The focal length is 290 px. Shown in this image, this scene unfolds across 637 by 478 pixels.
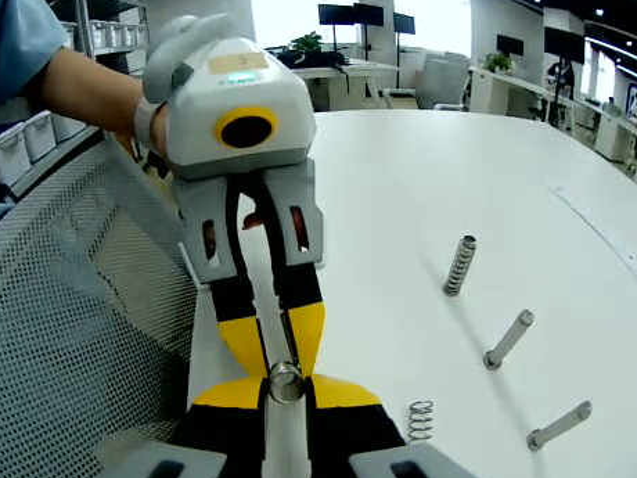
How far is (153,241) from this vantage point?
27.2cm

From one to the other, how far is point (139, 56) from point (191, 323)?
3.626 meters

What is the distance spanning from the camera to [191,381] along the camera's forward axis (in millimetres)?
184

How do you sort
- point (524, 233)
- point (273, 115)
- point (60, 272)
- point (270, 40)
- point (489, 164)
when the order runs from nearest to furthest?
point (273, 115)
point (60, 272)
point (524, 233)
point (489, 164)
point (270, 40)

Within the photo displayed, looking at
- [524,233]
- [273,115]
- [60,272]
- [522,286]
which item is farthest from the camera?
[524,233]

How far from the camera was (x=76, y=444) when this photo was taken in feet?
0.360

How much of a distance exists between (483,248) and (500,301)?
0.076 metres

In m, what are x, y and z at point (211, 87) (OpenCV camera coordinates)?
(-0.042, -0.062, 0.102)

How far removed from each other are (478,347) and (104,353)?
306mm

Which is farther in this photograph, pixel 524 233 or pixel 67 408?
pixel 524 233

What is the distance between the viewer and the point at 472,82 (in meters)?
3.035

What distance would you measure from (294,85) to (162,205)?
0.760ft

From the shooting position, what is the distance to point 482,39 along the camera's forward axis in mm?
3726

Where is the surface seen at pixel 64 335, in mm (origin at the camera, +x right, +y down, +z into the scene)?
(-188, 74, 148)

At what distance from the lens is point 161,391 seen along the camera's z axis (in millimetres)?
207

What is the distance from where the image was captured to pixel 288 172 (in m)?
0.169

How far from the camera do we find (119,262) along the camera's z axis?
0.227 m

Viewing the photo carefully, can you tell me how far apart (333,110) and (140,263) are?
2.652 m

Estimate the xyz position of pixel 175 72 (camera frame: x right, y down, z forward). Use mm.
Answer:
(-65, -79, 109)

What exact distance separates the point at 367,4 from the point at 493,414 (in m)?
4.724

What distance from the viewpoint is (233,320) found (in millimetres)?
146

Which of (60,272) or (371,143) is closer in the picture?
(60,272)

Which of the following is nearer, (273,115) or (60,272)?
(273,115)
